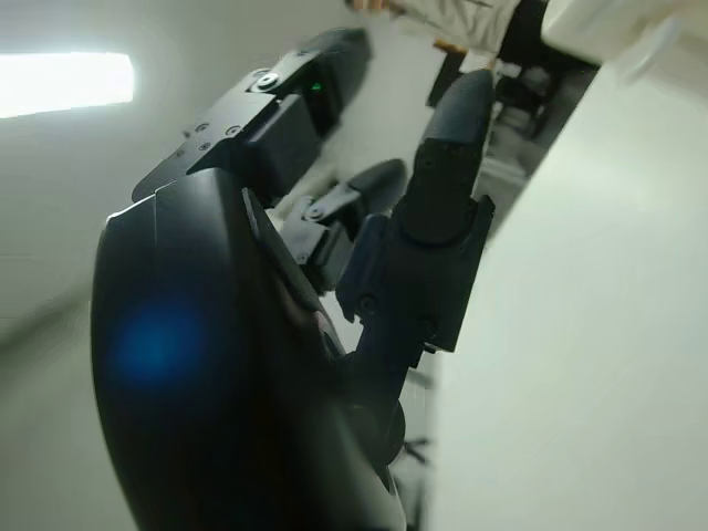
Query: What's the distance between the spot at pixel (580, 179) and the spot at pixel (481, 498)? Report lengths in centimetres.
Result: Roughly 41.3cm.
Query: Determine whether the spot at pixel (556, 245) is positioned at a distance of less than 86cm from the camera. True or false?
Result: true
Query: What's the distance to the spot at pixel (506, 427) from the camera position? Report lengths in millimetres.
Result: Looks like 380mm.
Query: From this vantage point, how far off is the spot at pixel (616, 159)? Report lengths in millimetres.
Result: 359mm from the camera.
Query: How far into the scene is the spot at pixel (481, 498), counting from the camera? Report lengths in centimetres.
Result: Depth: 38.1cm.
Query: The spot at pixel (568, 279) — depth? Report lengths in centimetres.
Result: It's about 36.7cm away.
